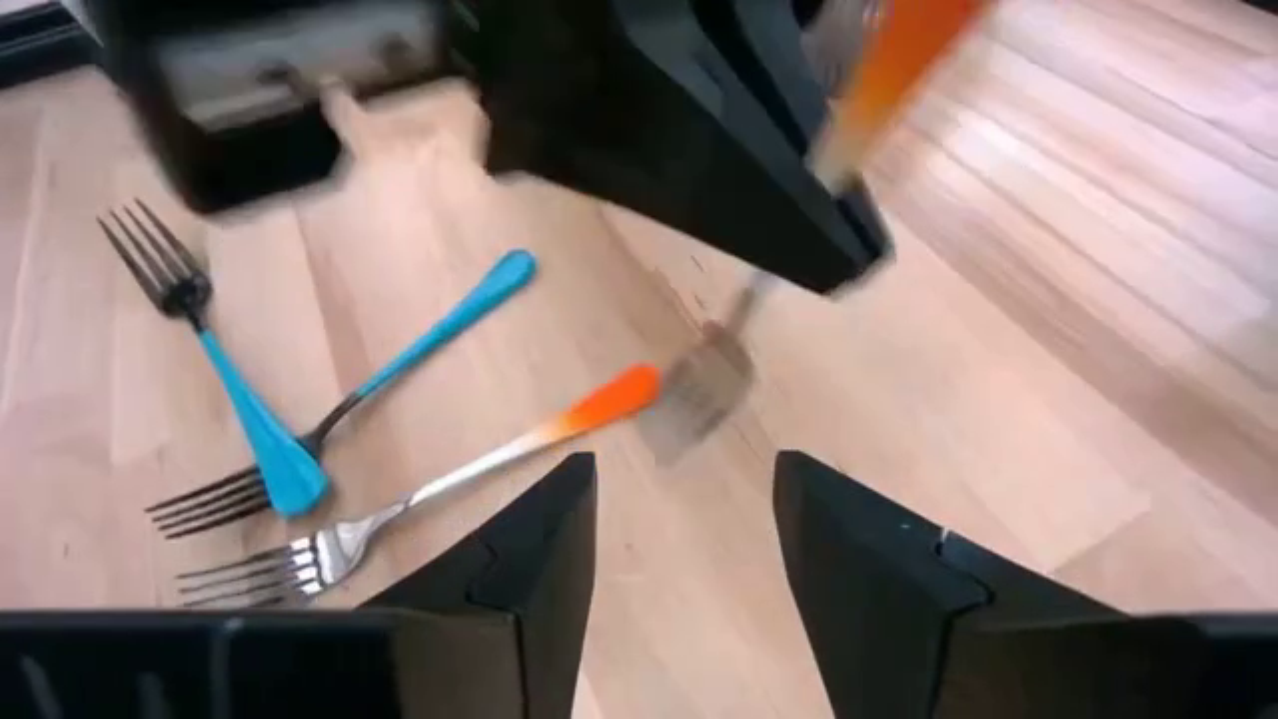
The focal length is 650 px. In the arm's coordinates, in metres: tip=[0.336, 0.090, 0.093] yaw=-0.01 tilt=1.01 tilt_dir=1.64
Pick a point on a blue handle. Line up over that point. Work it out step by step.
Blue handle: pixel (290, 470)
Where the gripper would land: (713, 638)
Offset right in the picture: about -0.150 m
Offset up in the picture: about 0.059 m
Picture right, in the arm's axes = (cos(yaw), sin(yaw)) = (cos(-0.01), sin(-0.01)) = (1.000, -0.010)
Picture up, in the arm's axes = (-sin(yaw), cos(yaw)) = (0.010, 1.000)
Move = offset right * picture right + offset up * picture up = -0.150 * (1.000, -0.010) + 0.059 * (0.010, 1.000) = (-0.149, 0.060) m
Target = tip + move = (0.336, 0.090) + (-0.149, 0.060) = (0.187, 0.150) m
Distance to move = sqrt((-0.149)^2 + 0.060^2) = 0.161 m
Lined up to begin with (within 0.02 m)? 0.161 >= 0.02, so no
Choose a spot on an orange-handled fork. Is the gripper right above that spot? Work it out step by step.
Orange-handled fork: pixel (290, 572)
Where the gripper would land: (713, 638)
Offset right in the picture: about -0.140 m
Offset up in the picture: about 0.022 m
Picture right, in the arm's axes = (cos(yaw), sin(yaw)) = (cos(-0.01), sin(-0.01)) = (1.000, -0.010)
Picture up, in the arm's axes = (-sin(yaw), cos(yaw)) = (0.010, 1.000)
Move = offset right * picture right + offset up * picture up = -0.140 * (1.000, -0.010) + 0.022 * (0.010, 1.000) = (-0.140, 0.023) m
Target = tip + move = (0.336, 0.090) + (-0.140, 0.023) = (0.196, 0.113) m
Distance to move = sqrt((-0.140)^2 + 0.023^2) = 0.142 m
Lined up (within 0.02 m)? 0.142 >= 0.02, so no
